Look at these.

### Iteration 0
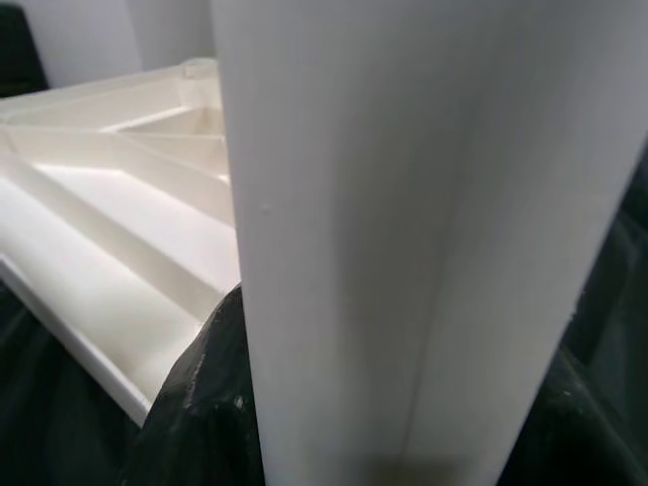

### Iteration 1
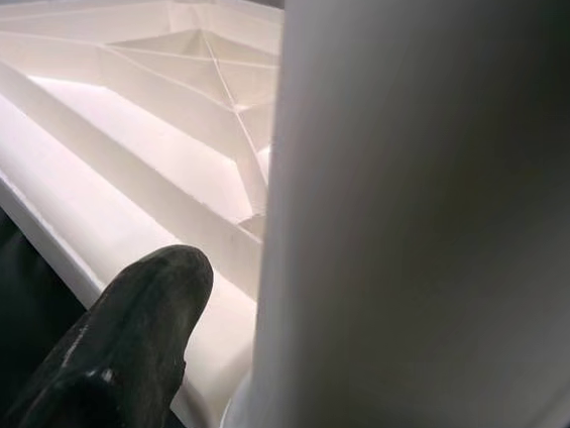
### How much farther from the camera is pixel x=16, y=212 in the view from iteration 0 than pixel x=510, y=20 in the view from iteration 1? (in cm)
18.1 centimetres

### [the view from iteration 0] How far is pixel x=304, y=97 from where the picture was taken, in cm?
4.9 centimetres

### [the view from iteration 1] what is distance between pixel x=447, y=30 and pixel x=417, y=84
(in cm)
1.2 centimetres

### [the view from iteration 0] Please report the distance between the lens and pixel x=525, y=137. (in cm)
4.8 centimetres

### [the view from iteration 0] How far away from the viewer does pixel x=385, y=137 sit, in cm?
4.9 centimetres

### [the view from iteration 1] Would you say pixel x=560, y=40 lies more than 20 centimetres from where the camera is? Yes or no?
no

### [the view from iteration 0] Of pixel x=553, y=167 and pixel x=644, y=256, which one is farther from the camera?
pixel x=644, y=256

